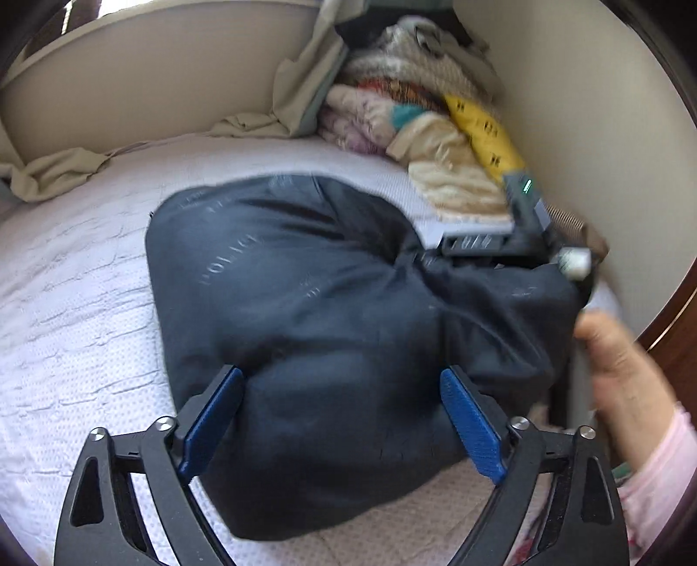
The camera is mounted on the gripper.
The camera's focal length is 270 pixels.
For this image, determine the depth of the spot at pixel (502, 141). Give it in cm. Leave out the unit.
53.6
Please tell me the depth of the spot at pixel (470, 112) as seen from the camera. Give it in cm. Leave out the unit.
54.5
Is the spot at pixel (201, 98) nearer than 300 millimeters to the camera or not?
no
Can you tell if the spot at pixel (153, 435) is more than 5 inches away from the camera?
no
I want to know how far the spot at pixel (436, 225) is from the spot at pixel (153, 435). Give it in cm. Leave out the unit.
48.0
